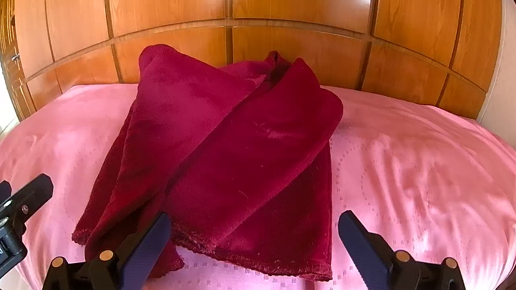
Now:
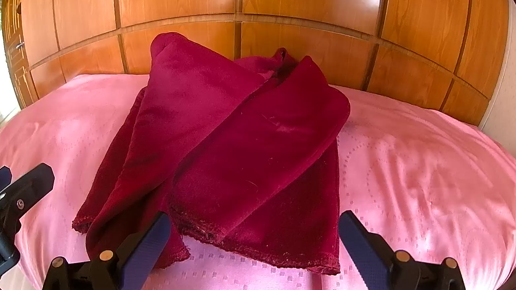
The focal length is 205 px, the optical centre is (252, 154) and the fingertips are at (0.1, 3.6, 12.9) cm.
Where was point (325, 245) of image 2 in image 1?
[316, 252]
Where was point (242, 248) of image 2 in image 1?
[234, 257]
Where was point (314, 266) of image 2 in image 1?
[305, 273]
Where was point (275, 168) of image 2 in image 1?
[265, 176]
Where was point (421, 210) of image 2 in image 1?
[418, 210]
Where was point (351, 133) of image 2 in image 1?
[345, 134]
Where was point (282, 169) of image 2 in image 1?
[273, 176]
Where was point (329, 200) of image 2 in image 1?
[321, 206]
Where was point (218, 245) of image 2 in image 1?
[210, 255]
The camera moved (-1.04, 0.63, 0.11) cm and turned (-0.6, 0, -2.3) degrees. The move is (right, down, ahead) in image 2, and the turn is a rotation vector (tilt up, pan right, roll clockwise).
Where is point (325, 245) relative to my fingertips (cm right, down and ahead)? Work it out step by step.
Same point in image 1: (316, 252)
Lens distortion: too large to triangulate
Depth by eye ≈ 14.9 cm
Right of the camera ≈ 6.0 cm
Down from the camera ≈ 7.5 cm
Offset = (right, down, depth) − fingertips = (6.0, 7.5, 14.9) − (0.1, 3.6, 12.9) = (5.9, 3.9, 2.0) cm
Is that point where the fingertips would close? no
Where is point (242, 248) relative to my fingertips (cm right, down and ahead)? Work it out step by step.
Same point in image 1: (234, 257)
Lens distortion: too large to triangulate
Depth by eye ≈ 15.1 cm
Right of the camera ≈ -0.8 cm
Down from the camera ≈ 7.5 cm
Offset = (right, down, depth) − fingertips = (-0.8, 7.5, 15.1) − (0.1, 3.6, 12.9) = (-0.9, 3.9, 2.2) cm
Is that point where the fingertips would close? no
